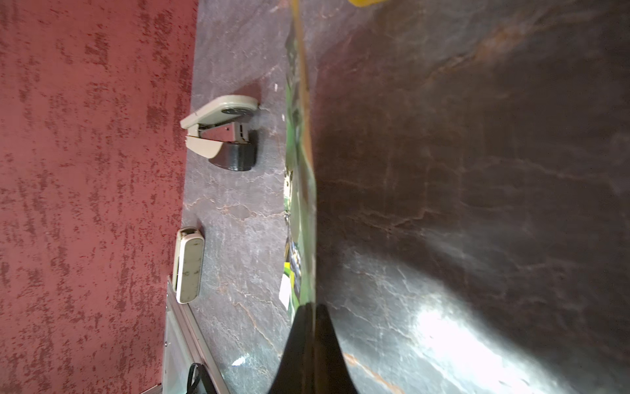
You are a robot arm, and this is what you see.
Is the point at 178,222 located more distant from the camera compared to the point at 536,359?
Yes.
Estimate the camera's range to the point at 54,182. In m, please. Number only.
0.329
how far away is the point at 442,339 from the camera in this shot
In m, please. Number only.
0.106
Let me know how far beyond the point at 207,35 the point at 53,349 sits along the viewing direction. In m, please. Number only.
0.075
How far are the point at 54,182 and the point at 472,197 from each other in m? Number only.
0.510
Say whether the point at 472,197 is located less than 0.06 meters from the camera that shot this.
No.
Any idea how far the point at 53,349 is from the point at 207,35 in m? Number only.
0.553
